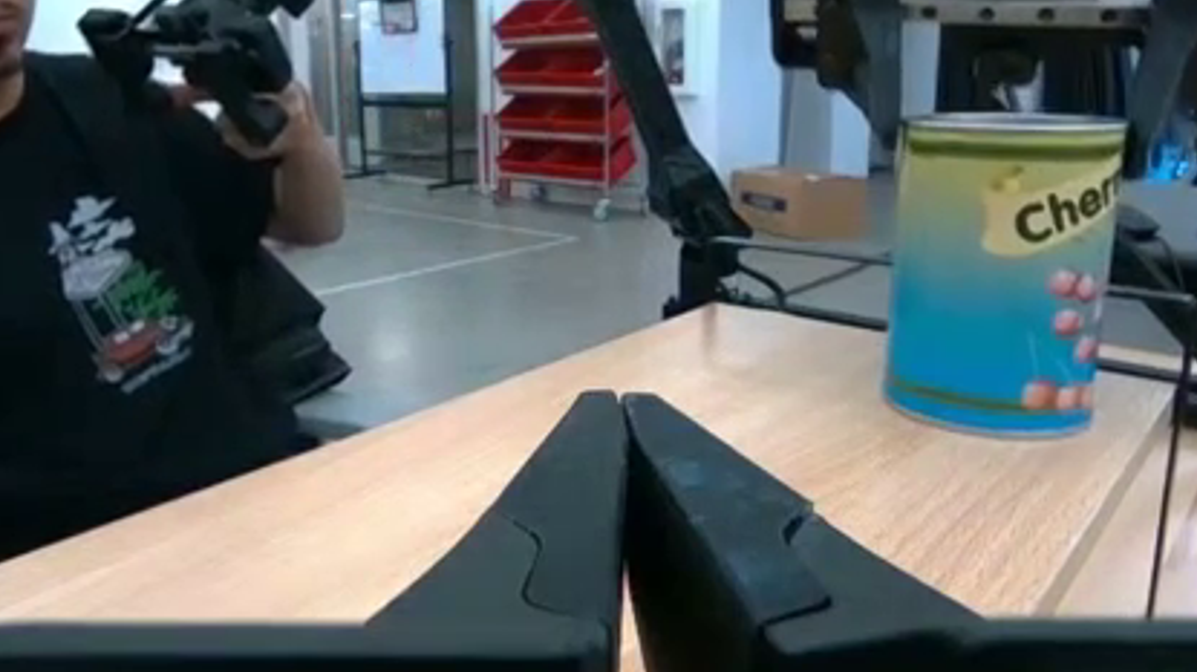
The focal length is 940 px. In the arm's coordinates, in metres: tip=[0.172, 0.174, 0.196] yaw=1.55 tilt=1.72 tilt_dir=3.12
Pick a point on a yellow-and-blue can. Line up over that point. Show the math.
Yellow-and-blue can: at (1010, 275)
Going straight down, the gripper lands: below the image
Error right in the image ≈ 0.128 m
Error up in the image ≈ 0.169 m
Image right, in the arm's axes = (cos(yaw), sin(yaw)) = (cos(1.55), sin(1.55)) = (0.021, 1.000)
Image up, in the arm's axes = (-sin(yaw), cos(yaw)) = (-1.000, 0.021)
Move = error right × image right + error up × image up = 0.128 × (0.021, 1.000) + 0.169 × (-1.000, 0.021) = (-0.166, 0.132) m
New position = tip + move = (0.172, 0.174) + (-0.166, 0.132) = (0.006, 0.306) m
Distance to move = √((-0.166)² + 0.132²) = 0.212 m
Lined up to begin with (within 0.02 m)? 0.212 ≥ 0.02, so no
